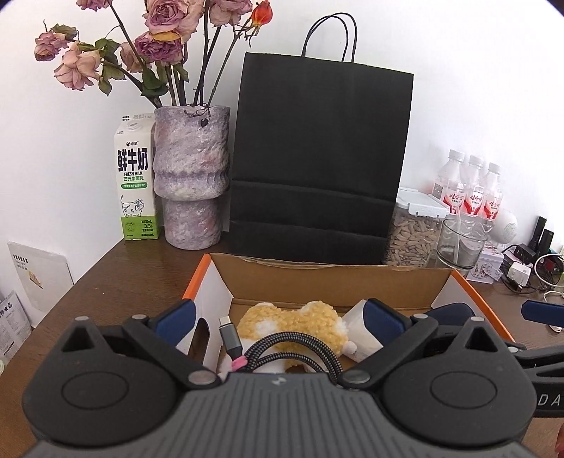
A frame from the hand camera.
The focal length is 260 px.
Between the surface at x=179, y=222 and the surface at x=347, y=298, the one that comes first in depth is the surface at x=347, y=298.
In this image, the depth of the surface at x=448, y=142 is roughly 0.434 meters.
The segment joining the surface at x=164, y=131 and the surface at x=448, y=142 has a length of 0.526 meters.
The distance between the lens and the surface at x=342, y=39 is 0.369 meters.
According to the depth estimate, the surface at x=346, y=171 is 0.368 meters from the camera.
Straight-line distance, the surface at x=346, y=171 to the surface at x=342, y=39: 0.259 meters.
